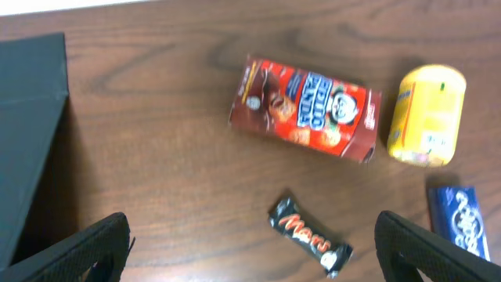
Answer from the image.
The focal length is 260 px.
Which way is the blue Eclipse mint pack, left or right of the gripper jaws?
right
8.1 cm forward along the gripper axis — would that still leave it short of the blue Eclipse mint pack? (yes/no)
yes
